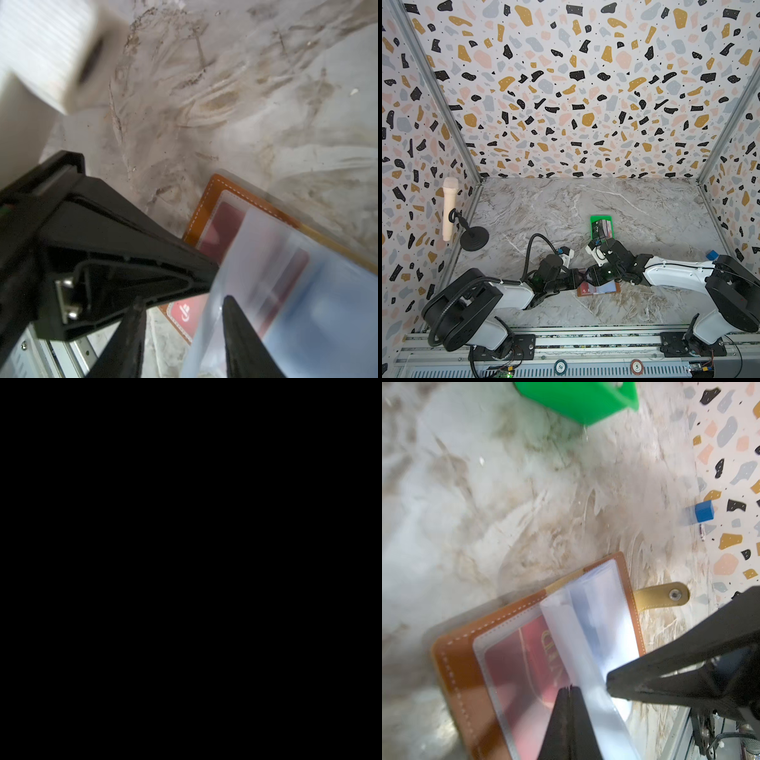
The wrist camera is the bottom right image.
Q1. The card holder near [460, 663]: does the gripper go up or down in its camera picture to point straight at it?
A1. Up

Q2. Please report the left/right offset of the card holder near [460, 663] from the gripper. (Unit: cm)
A2. 4.5cm left

Q3. What's the camera depth reading for the card holder near [460, 663], in cm?
A3. 8.7cm

